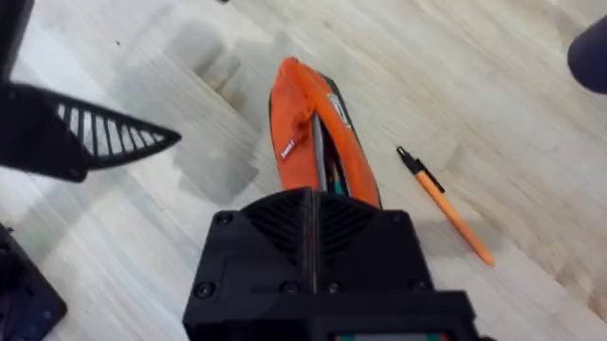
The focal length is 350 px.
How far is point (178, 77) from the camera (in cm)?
41.4
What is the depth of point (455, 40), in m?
0.38
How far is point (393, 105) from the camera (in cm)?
37.9
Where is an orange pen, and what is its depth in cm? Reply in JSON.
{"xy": [427, 180], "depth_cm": 35.6}
